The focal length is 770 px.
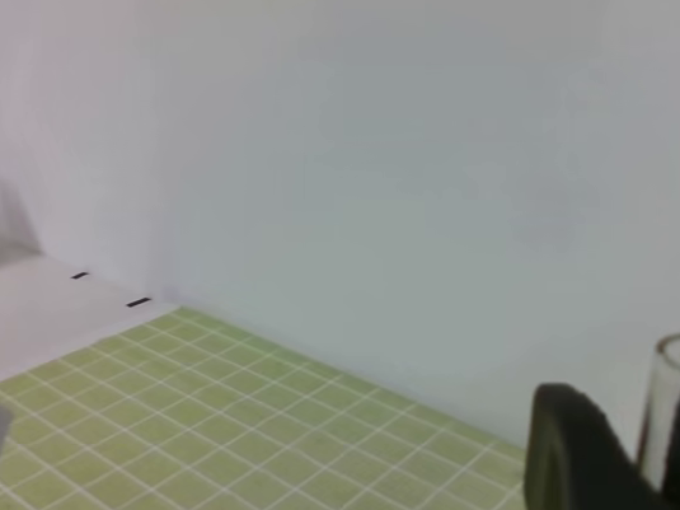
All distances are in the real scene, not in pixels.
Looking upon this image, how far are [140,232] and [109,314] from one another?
0.117m

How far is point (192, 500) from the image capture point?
0.637 m

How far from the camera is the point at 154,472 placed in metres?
0.672

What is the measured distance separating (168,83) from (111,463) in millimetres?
444

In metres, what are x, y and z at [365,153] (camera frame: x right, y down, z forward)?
(0.024, -0.097, 0.745)

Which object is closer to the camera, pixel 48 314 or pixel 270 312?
pixel 270 312

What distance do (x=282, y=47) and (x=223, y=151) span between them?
0.155 m

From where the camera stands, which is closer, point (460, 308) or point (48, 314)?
point (460, 308)

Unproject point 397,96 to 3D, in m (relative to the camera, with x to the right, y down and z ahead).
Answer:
(0.051, -0.143, 0.703)

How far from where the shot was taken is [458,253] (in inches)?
27.89

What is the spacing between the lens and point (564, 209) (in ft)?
2.060

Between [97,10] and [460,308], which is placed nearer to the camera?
[460,308]

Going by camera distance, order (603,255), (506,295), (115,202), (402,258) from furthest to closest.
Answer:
(115,202) → (402,258) → (506,295) → (603,255)

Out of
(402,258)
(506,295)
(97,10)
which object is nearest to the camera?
(506,295)

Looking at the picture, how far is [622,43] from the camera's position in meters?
0.566

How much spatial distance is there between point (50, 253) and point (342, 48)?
2.244ft

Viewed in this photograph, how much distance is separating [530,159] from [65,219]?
0.761m

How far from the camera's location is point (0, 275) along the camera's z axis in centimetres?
113.6

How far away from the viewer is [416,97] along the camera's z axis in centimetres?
69.0

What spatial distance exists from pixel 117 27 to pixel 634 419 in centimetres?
71.7

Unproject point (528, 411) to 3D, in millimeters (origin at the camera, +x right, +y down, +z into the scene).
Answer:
(172, 143, 706)

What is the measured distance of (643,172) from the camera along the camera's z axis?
1.903 feet

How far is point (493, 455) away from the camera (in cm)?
69.9
